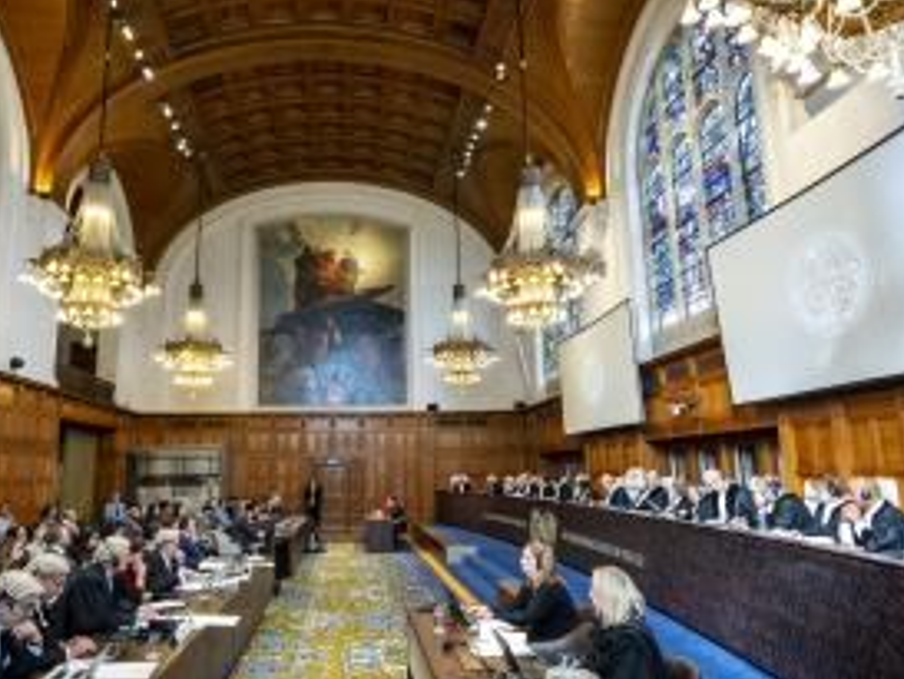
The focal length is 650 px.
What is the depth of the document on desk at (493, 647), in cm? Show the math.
Opposite edges: (468, 644), (533, 651)
Real size ≈ 39.4 cm
Size in the image = sqrt((533 - 468)^2 + (651 - 644)^2) = 65 px
Depth = focal length * real size / size in the image = 650 * 39.4 / 65 = 394.0 cm
